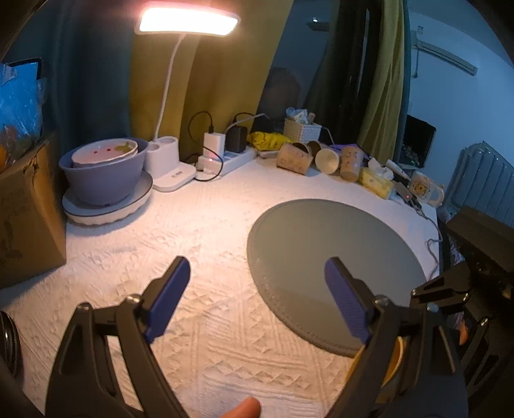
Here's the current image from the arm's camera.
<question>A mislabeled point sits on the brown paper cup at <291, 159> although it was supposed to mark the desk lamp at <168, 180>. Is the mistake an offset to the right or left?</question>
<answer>right</answer>
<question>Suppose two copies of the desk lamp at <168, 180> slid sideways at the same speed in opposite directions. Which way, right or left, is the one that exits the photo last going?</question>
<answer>right</answer>
